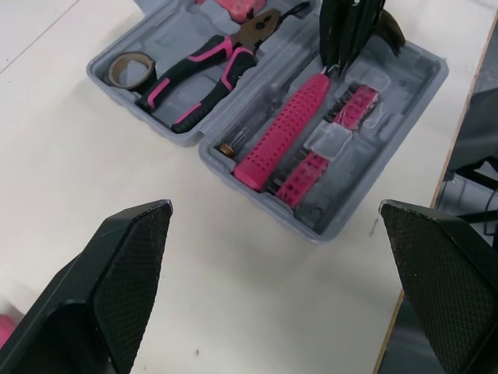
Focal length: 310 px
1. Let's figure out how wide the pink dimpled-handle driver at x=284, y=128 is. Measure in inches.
Roughly 0.9 inches
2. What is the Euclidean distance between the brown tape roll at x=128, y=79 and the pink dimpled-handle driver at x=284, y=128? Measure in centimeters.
Roughly 14.4 centimeters
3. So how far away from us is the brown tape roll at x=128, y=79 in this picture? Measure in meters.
Roughly 0.266 meters
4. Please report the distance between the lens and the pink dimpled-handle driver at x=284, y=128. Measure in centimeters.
Roughly 23.7 centimeters
